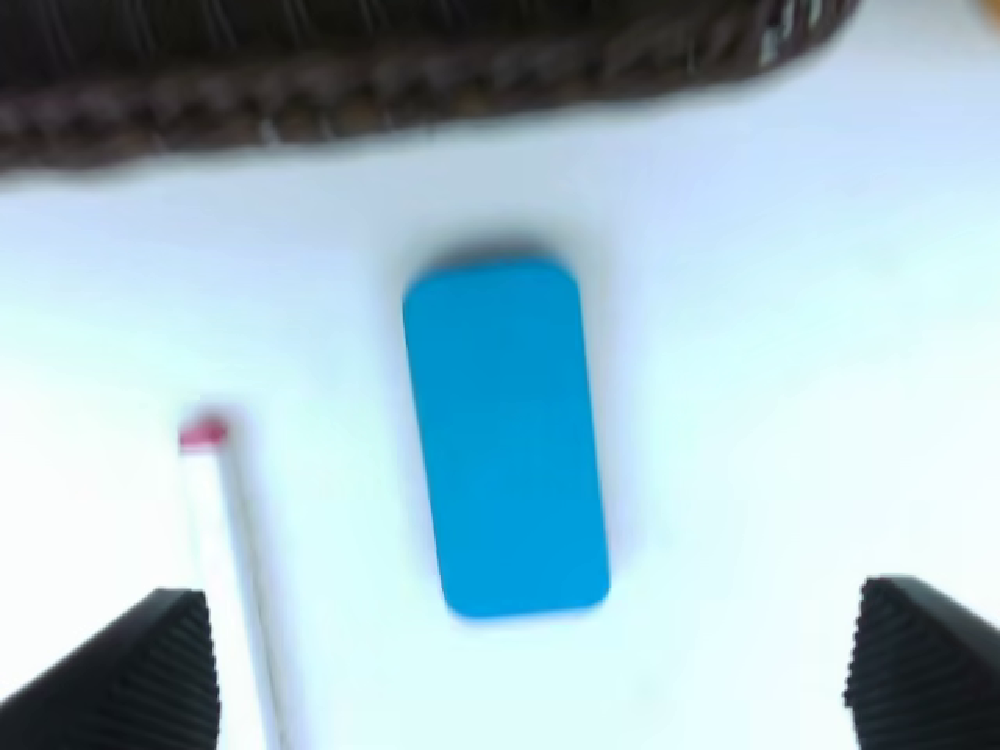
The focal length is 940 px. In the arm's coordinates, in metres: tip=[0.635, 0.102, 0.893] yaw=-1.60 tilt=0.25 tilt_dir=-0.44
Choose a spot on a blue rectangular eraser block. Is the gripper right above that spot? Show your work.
Blue rectangular eraser block: at (503, 442)
Going straight down, the gripper lands at: (468, 401)
Offset right in the image ≈ 0.009 m
Offset up in the image ≈ -0.012 m
Image right, in the arm's axes = (cos(yaw), sin(yaw)) = (cos(-1.60), sin(-1.60)) = (-0.029, -1.000)
Image up, in the arm's axes = (-sin(yaw), cos(yaw)) = (1.000, -0.029)
Move = offset right × image right + offset up × image up = 0.009 × (-0.029, -1.000) + (-0.012) × (1.000, -0.029) = (-0.012, -0.009) m
New position = tip + move = (0.635, 0.102) + (-0.012, -0.009) = (0.623, 0.093) m
Distance to move = √((-0.012)² + (-0.009)²) = 0.015 m
Lined up (within 0.02 m)? 0.015 < 0.02, so yes
